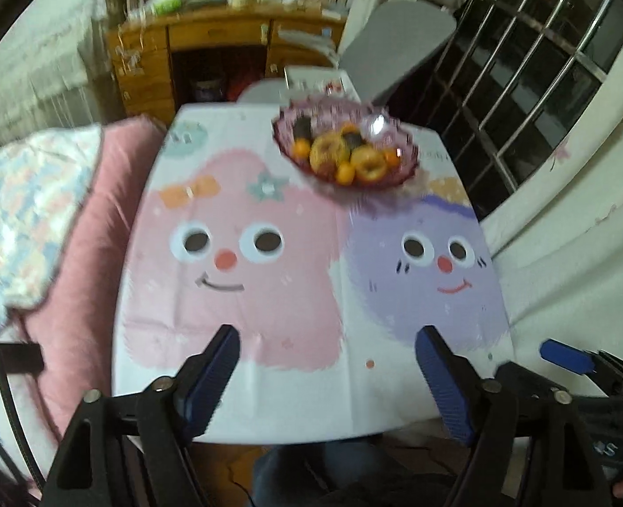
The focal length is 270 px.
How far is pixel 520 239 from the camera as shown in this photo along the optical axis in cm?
40.9

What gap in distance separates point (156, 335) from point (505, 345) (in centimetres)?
56.8

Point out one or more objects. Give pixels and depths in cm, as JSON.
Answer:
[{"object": "tablecloth", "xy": [282, 312], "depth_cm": 36.1}, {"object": "fruit bowl", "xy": [408, 170], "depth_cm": 44.4}, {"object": "pink cushion", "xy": [100, 223], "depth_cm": 50.9}]

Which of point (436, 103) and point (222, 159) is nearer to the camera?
point (222, 159)

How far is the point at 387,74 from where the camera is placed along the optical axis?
0.629m

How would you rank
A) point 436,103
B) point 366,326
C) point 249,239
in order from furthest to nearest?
point 436,103, point 249,239, point 366,326

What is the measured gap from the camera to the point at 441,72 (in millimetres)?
719

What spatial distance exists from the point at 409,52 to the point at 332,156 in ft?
1.522

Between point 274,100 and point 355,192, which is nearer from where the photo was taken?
point 355,192

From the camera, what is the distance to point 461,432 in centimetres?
6.0

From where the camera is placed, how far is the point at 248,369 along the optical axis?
1.048 ft

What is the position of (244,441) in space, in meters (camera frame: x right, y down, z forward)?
(-0.087, 0.233, 0.275)

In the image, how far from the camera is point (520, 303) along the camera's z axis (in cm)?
37.8

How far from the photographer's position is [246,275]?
377 mm

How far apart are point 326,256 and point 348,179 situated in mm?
126

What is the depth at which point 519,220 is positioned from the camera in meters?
0.382

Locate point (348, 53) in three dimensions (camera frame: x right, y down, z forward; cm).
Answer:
(13.1, -76.8, 83.6)

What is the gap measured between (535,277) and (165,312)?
0.577 metres
